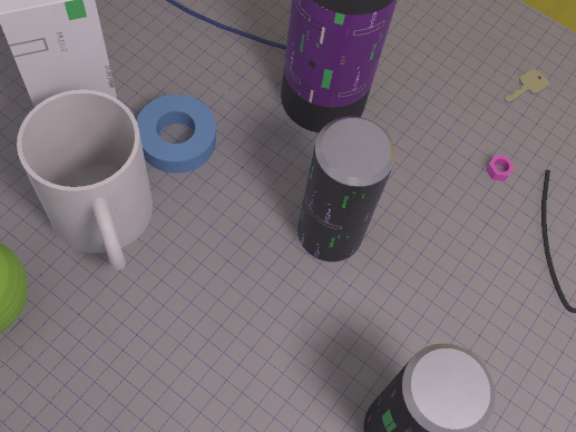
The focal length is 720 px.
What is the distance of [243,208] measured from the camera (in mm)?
591

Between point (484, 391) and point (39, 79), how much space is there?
0.360 metres

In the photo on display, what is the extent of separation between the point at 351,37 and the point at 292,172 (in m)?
0.137

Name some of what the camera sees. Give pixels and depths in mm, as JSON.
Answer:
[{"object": "can", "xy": [344, 186], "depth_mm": 461}, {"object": "box", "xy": [49, 18], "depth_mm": 463}]

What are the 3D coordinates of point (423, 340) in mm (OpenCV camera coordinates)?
(104, 95, 553)

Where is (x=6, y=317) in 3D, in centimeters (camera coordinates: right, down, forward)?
(-19.1, 6.9, 49.4)

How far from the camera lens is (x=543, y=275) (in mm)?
585

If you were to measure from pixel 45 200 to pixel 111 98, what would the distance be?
8.5cm

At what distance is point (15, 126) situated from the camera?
23.93 inches

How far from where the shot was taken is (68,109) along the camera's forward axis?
51.9 cm

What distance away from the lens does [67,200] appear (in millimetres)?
485

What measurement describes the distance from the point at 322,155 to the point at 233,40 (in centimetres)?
24.8

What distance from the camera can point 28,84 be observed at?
20.11 inches

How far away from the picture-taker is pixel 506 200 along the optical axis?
0.613 metres

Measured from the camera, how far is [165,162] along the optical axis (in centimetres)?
58.5
